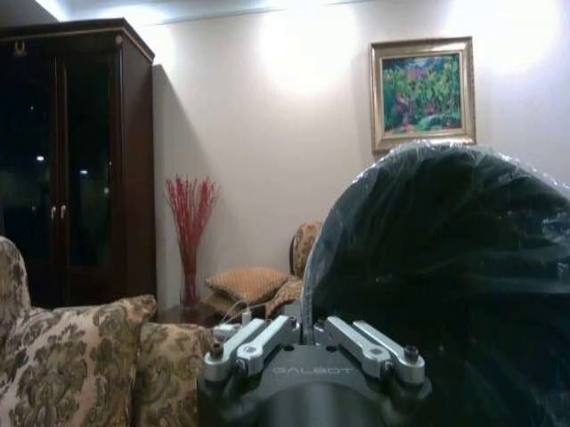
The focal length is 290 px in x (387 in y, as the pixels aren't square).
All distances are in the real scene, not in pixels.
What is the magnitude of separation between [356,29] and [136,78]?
1769 millimetres

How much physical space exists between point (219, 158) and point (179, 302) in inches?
37.17

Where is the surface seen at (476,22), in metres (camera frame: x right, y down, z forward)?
(1.501, -1.170, 2.310)

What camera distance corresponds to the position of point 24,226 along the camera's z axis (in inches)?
80.34

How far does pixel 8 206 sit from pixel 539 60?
4077 mm

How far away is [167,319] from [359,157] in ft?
5.487

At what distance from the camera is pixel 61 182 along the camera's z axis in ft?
6.661

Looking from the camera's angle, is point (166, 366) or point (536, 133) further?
point (536, 133)

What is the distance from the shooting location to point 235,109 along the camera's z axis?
2417mm

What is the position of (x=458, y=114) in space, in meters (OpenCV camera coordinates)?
(1.345, -0.611, 2.292)

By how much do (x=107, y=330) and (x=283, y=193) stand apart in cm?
164.6

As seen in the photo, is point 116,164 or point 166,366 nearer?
point 166,366

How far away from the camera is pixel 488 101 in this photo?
2288 mm

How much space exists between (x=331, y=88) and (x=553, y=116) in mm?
1734

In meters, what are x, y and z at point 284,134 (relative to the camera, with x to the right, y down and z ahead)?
(-0.039, -0.506, 2.384)

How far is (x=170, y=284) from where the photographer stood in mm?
2393

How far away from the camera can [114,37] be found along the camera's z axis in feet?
6.655

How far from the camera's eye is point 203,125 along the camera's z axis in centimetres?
243.0

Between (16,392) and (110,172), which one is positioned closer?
(16,392)

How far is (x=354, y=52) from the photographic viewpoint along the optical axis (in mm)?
2370

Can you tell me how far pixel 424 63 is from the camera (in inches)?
90.86
